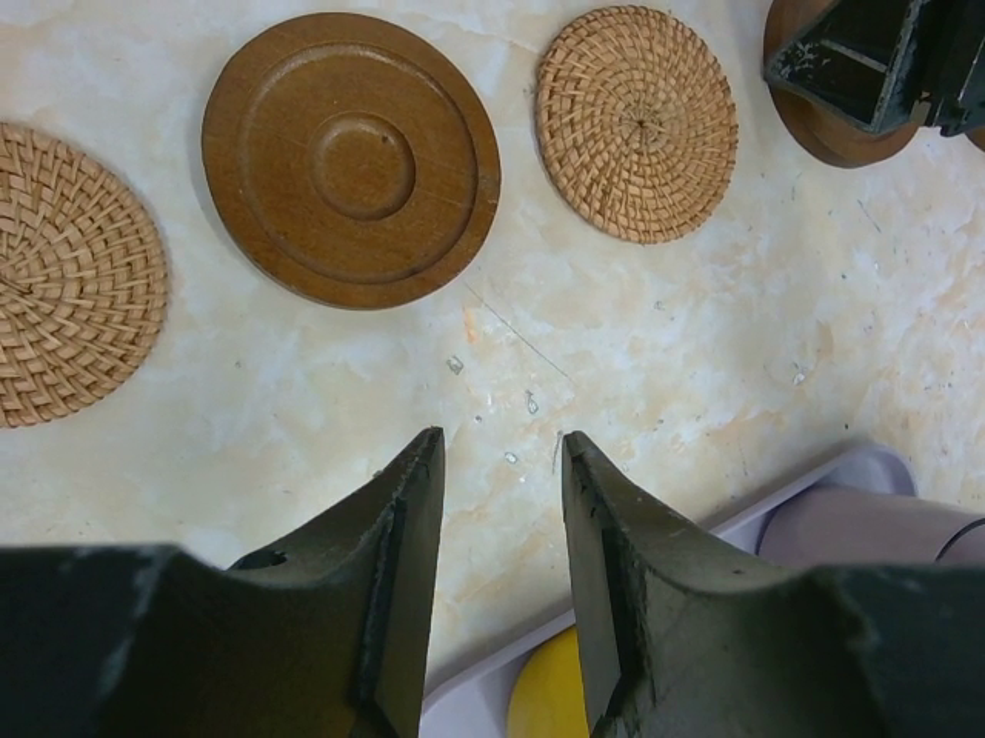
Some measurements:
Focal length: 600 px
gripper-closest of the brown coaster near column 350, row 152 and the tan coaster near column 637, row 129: brown coaster
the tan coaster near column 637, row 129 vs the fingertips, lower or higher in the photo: higher
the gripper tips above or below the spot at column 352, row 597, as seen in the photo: above
